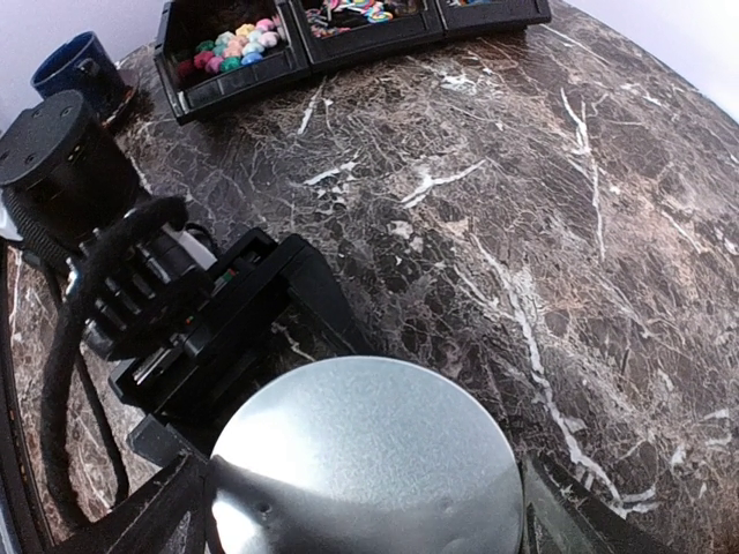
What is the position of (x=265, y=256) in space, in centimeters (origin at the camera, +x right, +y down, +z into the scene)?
(-4.1, -0.9, 17.2)

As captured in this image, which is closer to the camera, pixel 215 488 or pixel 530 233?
pixel 215 488

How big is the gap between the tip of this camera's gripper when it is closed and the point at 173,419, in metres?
0.104

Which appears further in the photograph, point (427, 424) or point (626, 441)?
point (626, 441)

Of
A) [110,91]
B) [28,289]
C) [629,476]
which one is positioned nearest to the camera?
[629,476]

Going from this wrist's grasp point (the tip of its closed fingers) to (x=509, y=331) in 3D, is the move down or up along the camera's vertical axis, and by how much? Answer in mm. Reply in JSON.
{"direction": "up", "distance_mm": 22}

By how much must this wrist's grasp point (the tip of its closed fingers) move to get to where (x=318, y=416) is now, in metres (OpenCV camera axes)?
(-0.010, -0.018, 0.000)

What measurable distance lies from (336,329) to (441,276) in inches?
3.67

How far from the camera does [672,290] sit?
0.202 metres

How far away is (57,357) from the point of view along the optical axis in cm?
7.4

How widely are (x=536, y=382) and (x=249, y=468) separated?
163 millimetres

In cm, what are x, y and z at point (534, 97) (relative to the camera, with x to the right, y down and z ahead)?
(14.7, -15.1, 28.7)

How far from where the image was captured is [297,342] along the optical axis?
225 millimetres

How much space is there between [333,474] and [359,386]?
2.3cm

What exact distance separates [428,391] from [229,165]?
0.262 m

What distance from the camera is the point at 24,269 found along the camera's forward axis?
0.290m

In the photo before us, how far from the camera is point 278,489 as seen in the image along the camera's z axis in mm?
87

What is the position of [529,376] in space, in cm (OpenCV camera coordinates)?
(9.3, 5.4, 19.7)

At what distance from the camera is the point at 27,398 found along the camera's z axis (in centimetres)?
23.1

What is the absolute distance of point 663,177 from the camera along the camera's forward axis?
239mm

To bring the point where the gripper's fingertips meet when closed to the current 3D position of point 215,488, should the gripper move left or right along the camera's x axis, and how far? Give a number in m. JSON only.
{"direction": "left", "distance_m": 0.037}

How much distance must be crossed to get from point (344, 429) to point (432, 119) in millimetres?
260

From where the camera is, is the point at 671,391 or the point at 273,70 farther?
the point at 273,70

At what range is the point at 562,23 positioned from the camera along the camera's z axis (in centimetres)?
33.8

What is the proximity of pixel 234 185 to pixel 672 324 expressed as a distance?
32.1cm

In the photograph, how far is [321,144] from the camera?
29.1cm

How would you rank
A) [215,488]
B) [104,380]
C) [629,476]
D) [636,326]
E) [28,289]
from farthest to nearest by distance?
[28,289], [104,380], [636,326], [629,476], [215,488]
